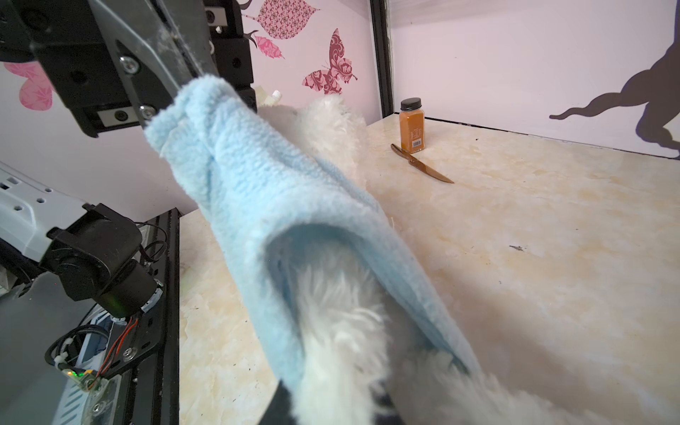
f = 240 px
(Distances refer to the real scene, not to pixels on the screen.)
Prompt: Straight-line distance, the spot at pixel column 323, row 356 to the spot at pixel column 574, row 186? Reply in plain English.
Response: The segment joining the spot at pixel column 323, row 356 and the spot at pixel column 574, row 186 has a length of 47.6 cm.

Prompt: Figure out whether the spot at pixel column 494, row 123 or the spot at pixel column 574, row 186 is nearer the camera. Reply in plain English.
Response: Of the spot at pixel column 574, row 186 and the spot at pixel column 494, row 123, the lower depth value goes to the spot at pixel column 574, row 186.

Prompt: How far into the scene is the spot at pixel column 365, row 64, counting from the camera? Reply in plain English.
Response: The camera is separated from the spot at pixel column 365, row 64 by 76.9 cm.

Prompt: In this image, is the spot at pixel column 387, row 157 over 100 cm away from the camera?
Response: nope

